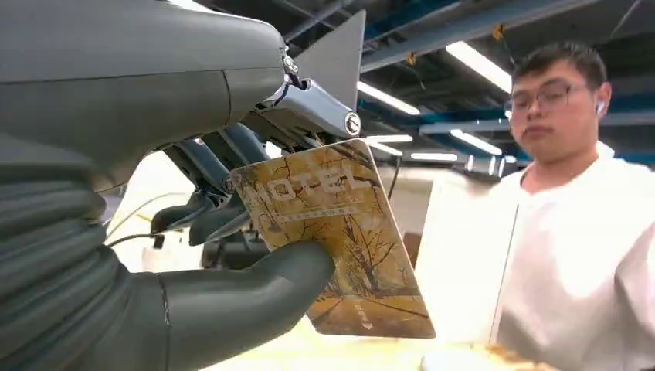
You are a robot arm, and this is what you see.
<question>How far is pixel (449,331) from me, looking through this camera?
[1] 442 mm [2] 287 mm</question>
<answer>[1] 442 mm</answer>
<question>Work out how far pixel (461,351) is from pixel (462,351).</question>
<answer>1 mm</answer>
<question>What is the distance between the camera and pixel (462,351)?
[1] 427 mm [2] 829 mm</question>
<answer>[1] 427 mm</answer>
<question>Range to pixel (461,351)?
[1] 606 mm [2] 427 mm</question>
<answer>[2] 427 mm</answer>
